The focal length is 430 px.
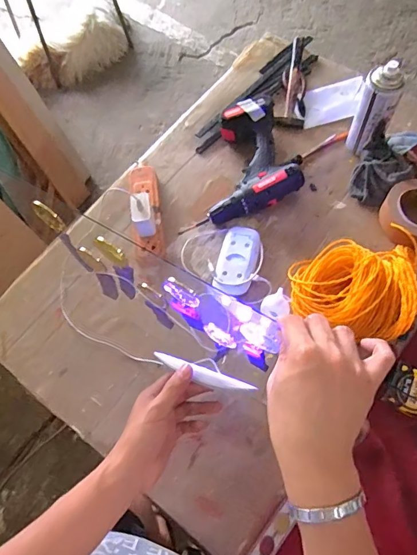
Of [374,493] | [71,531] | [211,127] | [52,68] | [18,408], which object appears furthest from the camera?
[52,68]

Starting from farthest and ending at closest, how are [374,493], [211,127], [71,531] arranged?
[211,127], [374,493], [71,531]

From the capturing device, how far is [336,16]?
218.3 centimetres

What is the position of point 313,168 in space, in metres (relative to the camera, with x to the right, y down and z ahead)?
(0.206, -0.215, 0.854)

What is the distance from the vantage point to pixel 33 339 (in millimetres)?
727

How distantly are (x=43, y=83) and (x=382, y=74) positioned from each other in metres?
1.73

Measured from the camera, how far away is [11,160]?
1412mm

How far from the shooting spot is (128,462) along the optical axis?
437 mm

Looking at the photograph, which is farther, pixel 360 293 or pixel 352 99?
pixel 352 99

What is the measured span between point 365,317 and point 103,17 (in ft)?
6.37

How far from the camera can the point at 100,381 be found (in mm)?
688

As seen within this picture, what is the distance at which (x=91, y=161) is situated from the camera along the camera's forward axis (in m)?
1.81

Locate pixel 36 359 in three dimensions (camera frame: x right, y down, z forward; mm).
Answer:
(-283, 134, 714)

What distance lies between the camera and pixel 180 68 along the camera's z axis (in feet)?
6.71

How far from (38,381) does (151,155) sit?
0.47 metres

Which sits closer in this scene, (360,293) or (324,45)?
(360,293)

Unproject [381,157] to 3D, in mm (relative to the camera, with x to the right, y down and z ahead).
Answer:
(324, -226, 813)

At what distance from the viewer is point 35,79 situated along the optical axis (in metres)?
1.96

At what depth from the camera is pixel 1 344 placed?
731 mm

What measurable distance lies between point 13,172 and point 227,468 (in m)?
1.23

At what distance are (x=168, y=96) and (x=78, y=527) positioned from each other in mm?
1884

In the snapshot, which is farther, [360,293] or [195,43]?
[195,43]

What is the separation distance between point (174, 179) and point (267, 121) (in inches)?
8.20
